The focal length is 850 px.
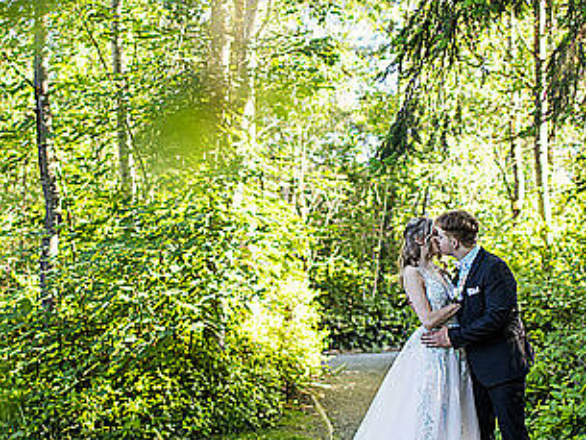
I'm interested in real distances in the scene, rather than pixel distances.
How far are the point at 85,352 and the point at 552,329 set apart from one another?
5723mm

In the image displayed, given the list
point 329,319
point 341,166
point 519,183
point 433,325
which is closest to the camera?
point 433,325

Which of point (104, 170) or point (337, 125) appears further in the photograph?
point (337, 125)

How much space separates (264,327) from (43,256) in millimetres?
3382

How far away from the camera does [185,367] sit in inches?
427

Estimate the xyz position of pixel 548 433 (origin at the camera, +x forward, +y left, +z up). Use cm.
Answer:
(704, -210, -176)

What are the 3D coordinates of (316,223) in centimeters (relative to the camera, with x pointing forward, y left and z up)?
(2320, -61, -12)

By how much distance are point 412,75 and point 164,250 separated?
466 centimetres

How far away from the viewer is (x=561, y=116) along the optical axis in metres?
6.70

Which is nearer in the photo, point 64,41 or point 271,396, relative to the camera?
point 271,396

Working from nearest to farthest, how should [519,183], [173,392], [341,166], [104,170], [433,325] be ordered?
1. [433,325]
2. [173,392]
3. [104,170]
4. [519,183]
5. [341,166]

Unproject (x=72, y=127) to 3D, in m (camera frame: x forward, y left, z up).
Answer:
(13.24, 3.45, 1.44)

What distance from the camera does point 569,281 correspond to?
30.8ft

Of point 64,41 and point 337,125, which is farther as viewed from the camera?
point 337,125

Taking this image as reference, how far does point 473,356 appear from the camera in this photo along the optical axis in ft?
17.1

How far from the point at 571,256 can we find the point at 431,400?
6697mm

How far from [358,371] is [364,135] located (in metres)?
11.8

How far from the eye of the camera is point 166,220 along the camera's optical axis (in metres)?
10.8

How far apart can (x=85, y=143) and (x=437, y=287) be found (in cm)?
1084

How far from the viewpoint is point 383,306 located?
21212mm

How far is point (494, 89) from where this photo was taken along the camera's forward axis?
68.4 feet

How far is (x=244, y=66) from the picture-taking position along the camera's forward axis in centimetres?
1205

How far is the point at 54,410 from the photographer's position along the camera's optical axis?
34.3ft
